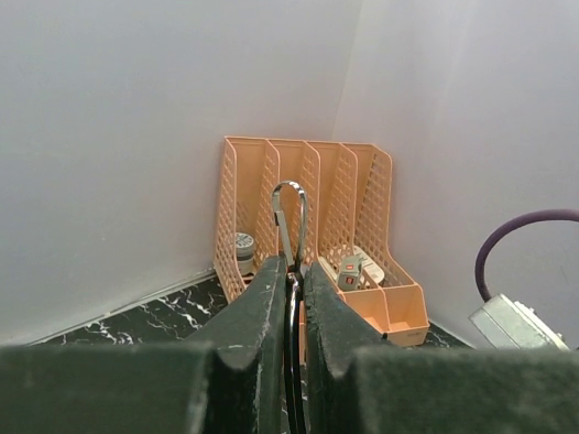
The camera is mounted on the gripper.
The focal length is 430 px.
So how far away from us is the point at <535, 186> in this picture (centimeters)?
Roughly 70.2cm.
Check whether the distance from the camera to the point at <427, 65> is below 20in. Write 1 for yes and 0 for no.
0
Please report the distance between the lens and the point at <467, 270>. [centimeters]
I'd estimate 82.0cm.
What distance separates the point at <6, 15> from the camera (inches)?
I'd estimate 20.1in.
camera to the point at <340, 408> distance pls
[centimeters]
Roughly 4.0cm from the viewpoint.
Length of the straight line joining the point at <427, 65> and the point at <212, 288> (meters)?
Estimated: 0.586m.
